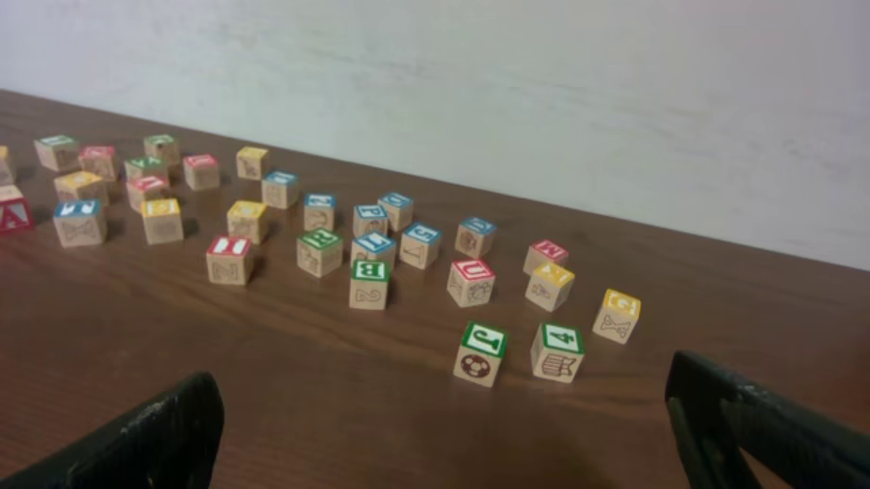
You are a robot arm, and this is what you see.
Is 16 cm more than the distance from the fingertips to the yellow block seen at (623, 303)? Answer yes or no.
no
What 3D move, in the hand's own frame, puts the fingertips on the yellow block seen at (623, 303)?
16.5 cm to the right / 13.5 cm down / 25.3 cm forward
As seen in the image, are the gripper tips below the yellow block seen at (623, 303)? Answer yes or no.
yes
